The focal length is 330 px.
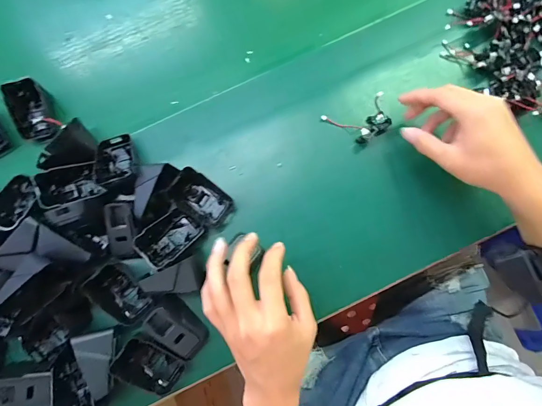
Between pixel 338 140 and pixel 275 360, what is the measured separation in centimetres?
25.8

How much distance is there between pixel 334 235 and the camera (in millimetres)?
418

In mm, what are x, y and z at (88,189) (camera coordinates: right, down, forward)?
(-219, -17, 390)

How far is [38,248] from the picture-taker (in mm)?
350

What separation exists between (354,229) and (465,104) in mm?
182

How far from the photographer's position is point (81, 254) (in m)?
0.338

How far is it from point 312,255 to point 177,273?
172mm

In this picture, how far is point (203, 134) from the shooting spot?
399 millimetres

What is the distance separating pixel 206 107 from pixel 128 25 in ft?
0.558

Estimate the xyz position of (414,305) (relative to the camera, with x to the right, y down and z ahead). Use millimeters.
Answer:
(211, 151, 478)

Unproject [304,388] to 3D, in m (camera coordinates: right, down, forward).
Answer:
(0.045, 0.252, 0.442)

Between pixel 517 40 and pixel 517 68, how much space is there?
0.116 feet

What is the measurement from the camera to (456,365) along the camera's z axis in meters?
0.407

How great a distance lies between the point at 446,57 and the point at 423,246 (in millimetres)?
240

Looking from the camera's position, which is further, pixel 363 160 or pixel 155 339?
pixel 363 160

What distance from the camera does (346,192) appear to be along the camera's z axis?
411mm

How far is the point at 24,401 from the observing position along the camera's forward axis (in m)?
0.333

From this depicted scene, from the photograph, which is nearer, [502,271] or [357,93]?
[502,271]

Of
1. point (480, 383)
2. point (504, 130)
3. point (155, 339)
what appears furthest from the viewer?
point (480, 383)

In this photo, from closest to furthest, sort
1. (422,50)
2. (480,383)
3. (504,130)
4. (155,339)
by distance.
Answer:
1. (504,130)
2. (155,339)
3. (480,383)
4. (422,50)

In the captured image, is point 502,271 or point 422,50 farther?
point 422,50

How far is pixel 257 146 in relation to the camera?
0.404m

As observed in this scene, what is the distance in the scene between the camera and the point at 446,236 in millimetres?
397
